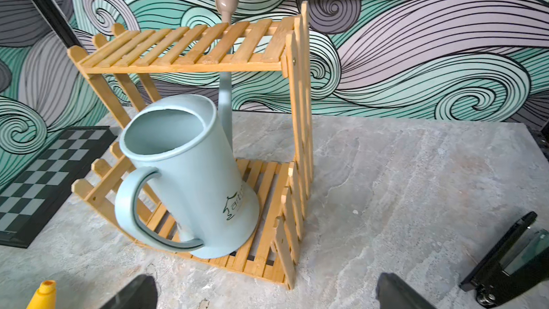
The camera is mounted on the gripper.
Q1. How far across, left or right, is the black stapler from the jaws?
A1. right by 339 mm

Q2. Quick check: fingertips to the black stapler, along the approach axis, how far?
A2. 151 mm

